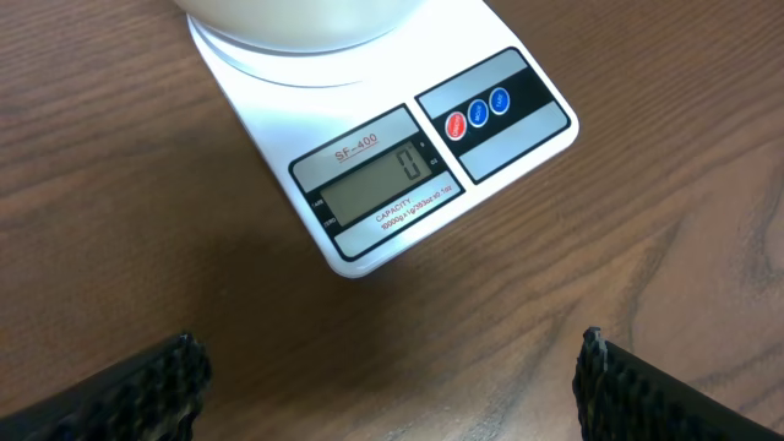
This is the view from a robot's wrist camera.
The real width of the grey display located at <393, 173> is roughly 2.0 cm.
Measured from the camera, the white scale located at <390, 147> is 19.5 cm away.
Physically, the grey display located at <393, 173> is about 5.1 cm in length.
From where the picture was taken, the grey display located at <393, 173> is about 19.2 cm away.
